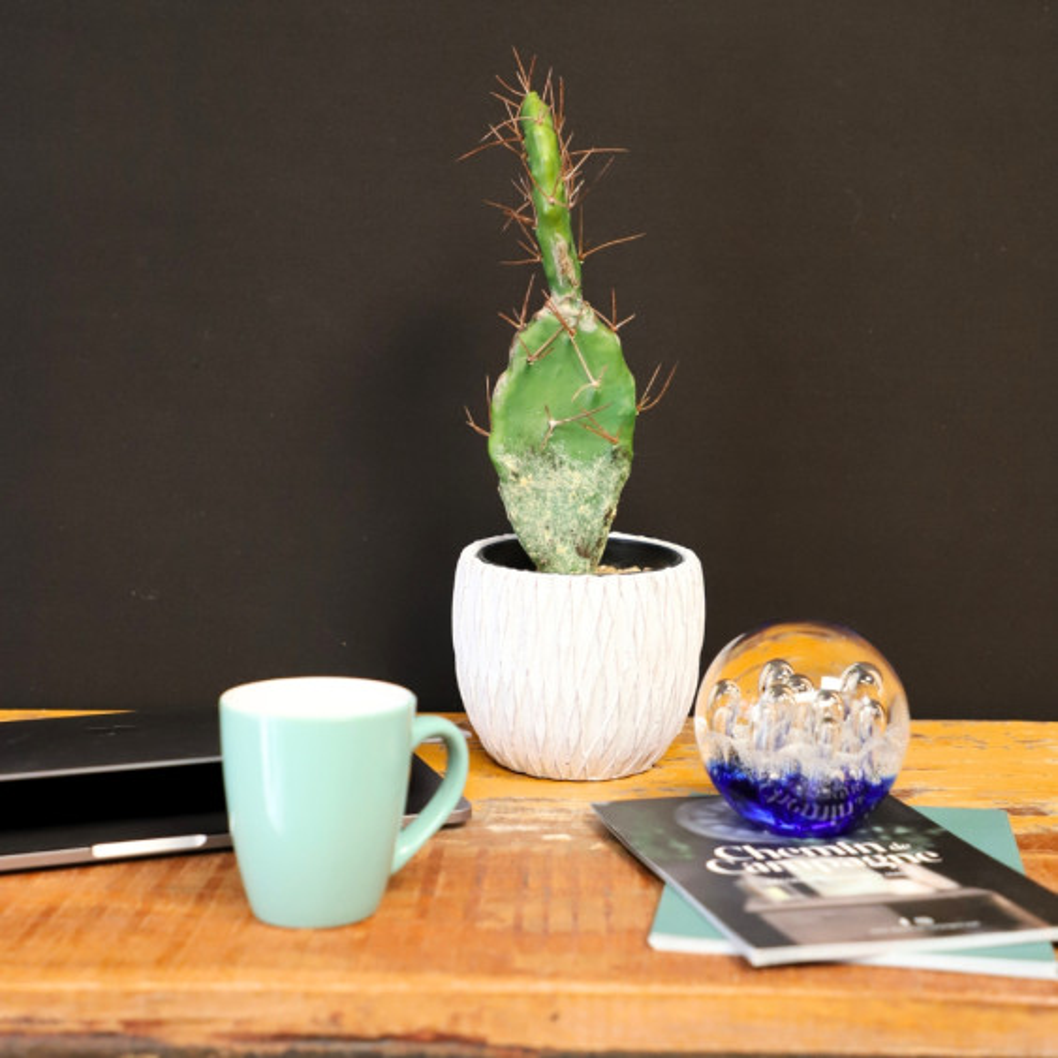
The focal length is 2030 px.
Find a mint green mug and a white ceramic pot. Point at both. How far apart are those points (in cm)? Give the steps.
Mint green mug: at (327, 793), depth ≈ 82.5 cm
White ceramic pot: at (577, 656), depth ≈ 100.6 cm
Difference in the image plane ≈ 11.5 cm
Depth difference = 100.6 - 82.5 = 18.1 cm
Total distance = √(difference in the image plane² + depth difference²) = √(11.5² + 18.1²) = 21.4 cm
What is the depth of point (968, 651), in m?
1.189
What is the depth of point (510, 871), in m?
0.906
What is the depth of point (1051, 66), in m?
1.142
